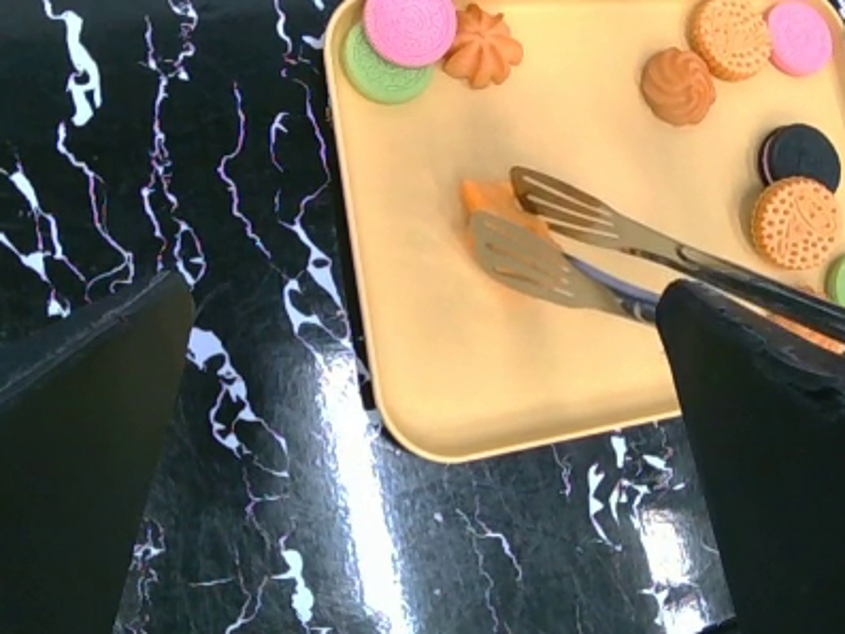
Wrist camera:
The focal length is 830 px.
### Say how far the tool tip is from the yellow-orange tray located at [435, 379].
approx. 9.0 in

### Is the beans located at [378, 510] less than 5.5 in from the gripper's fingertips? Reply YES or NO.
I'd need a view that shows the beans, and this one doesn't.

